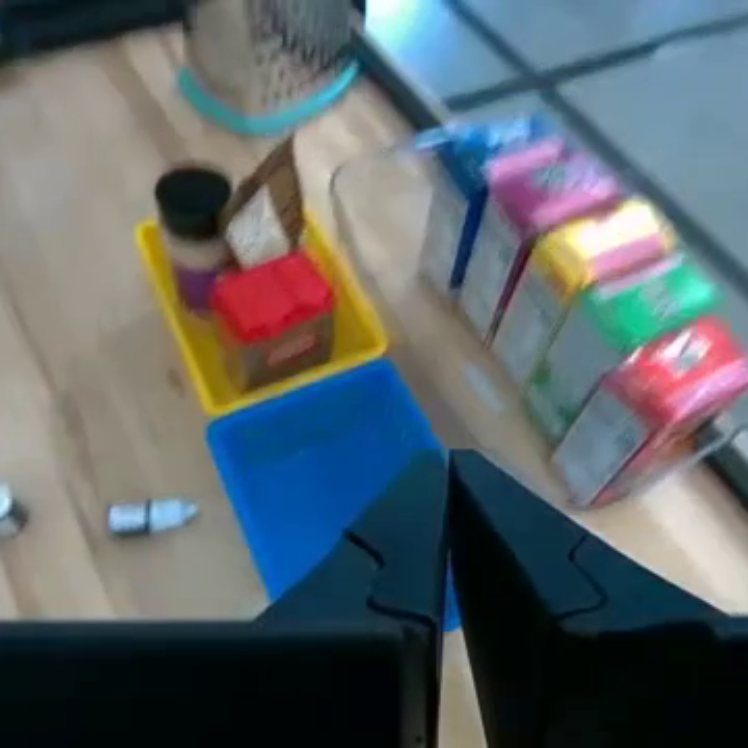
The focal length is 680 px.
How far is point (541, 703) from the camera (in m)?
0.06
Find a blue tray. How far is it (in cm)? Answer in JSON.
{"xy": [312, 449], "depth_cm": 42.2}
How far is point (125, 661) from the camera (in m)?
0.03
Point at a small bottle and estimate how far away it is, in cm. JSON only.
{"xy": [194, 190], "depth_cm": 37.7}
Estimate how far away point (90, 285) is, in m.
0.47
